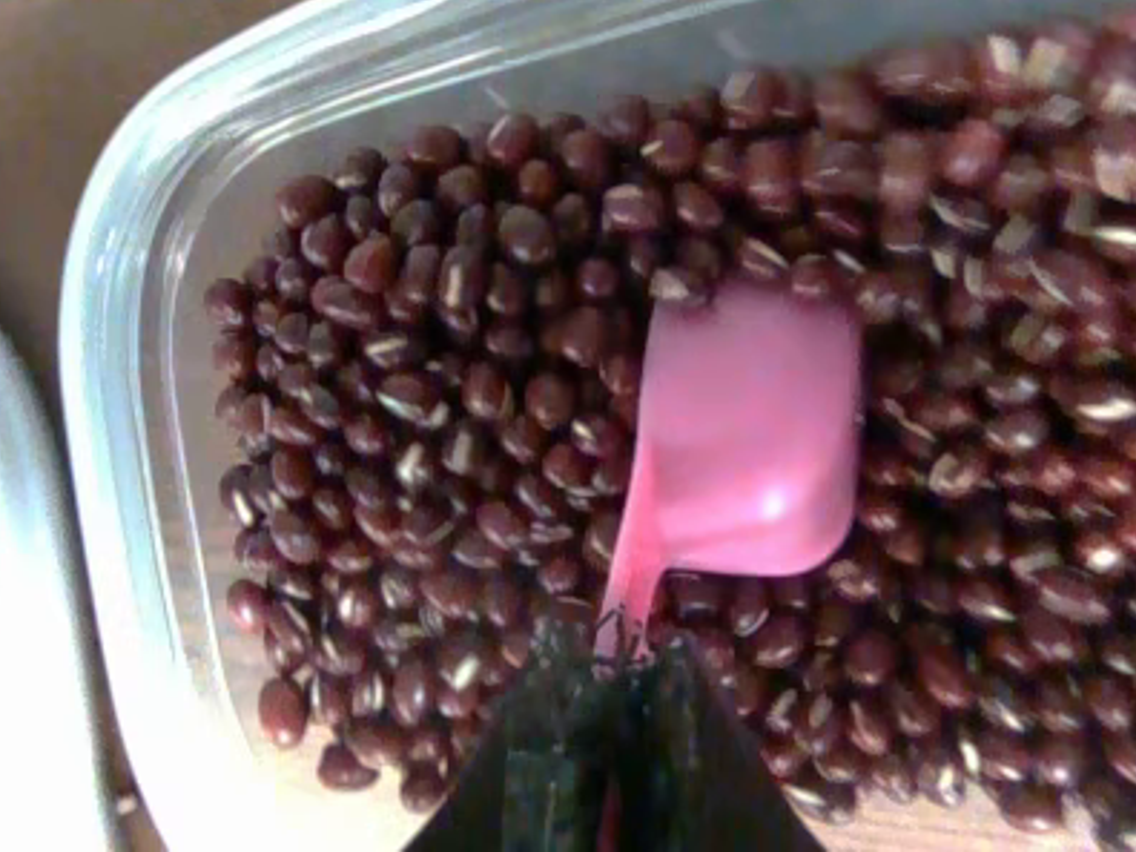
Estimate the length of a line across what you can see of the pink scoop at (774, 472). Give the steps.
Real span ≈ 2.5 cm
Edge pixels: (637, 449), (852, 486)
Span in the image = sqrt((852 - 637)^2 + (486 - 449)^2) = 218 px
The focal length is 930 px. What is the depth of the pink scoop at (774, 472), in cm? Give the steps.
Depth = focal length * real span / span in the image = 930 * 2.5 / 218 = 10.7 cm
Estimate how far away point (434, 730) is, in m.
0.125
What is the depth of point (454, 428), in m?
0.120
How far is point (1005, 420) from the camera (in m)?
0.100
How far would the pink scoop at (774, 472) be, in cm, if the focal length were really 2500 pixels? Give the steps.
Depth = focal length * real span / span in the image = 2500 * 2.5 / 218 = 28.7 cm
